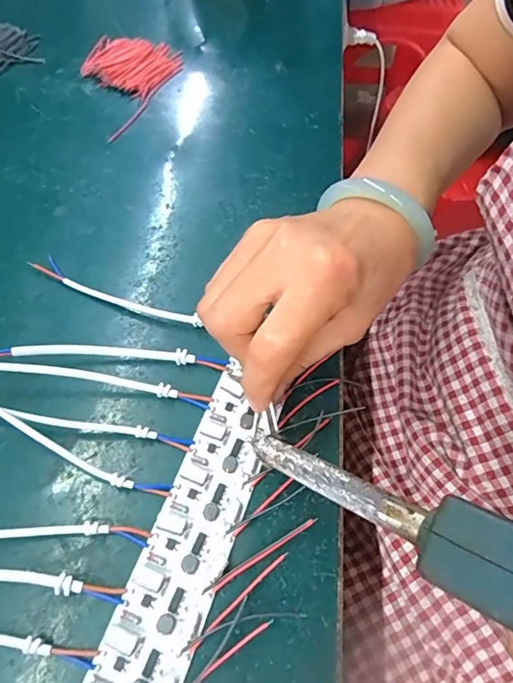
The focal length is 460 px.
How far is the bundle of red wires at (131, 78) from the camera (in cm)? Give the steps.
Edge pixels: (181, 58), (108, 140)
True span ~ 9.2 cm
Apparent span = sqrt((181 - 108)**2 + (140 - 58)**2) = 110 px
Distance = focal length * true span / apparent span = 460 * 9.2 / 110 = 38.5 cm
